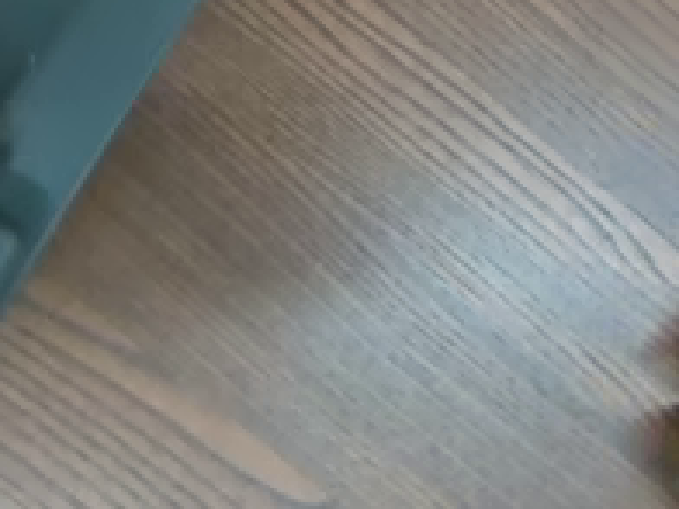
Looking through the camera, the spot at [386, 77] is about 17.4in away.
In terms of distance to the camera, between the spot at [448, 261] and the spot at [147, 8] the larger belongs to the spot at [448, 261].
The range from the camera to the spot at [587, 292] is 17.8in.
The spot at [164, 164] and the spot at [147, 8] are 10.8in apart.
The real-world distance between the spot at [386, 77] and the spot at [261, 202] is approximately 2.7in.
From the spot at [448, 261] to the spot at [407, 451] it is 3.0in.
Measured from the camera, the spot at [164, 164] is 17.4in away.
